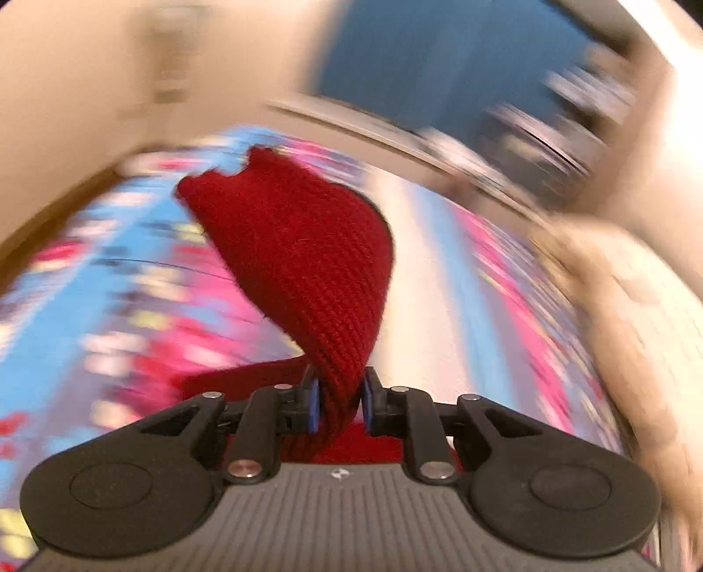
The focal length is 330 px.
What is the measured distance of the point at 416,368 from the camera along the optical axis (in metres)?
0.54

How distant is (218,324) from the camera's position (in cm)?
45.4

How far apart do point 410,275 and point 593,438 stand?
2.103 feet

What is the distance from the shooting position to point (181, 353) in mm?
394

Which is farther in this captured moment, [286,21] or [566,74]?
[566,74]

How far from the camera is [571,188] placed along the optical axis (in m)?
1.73

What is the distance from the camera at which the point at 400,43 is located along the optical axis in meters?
1.75

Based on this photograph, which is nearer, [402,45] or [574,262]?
[574,262]

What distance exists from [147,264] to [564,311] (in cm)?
128.9

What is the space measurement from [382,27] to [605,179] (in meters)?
1.80

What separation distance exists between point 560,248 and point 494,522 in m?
1.46

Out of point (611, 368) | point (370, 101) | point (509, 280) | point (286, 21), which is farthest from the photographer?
point (370, 101)

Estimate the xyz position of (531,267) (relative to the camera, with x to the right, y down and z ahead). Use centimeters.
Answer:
(78.7, -11.0, 119.8)

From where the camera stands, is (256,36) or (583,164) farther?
(583,164)

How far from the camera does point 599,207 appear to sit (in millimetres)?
1641

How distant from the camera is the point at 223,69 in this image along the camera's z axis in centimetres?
138.2

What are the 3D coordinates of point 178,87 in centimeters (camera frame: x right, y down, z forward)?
(-91.5, -115.0, 139.1)

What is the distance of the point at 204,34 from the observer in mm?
1089

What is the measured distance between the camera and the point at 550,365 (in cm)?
71.9

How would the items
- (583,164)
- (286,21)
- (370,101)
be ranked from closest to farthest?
(286,21), (583,164), (370,101)

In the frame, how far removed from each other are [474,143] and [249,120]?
1.61 m

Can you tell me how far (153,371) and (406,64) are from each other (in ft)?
7.75

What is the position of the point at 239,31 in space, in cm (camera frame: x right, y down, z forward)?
(-53.9, -137.1, 124.1)
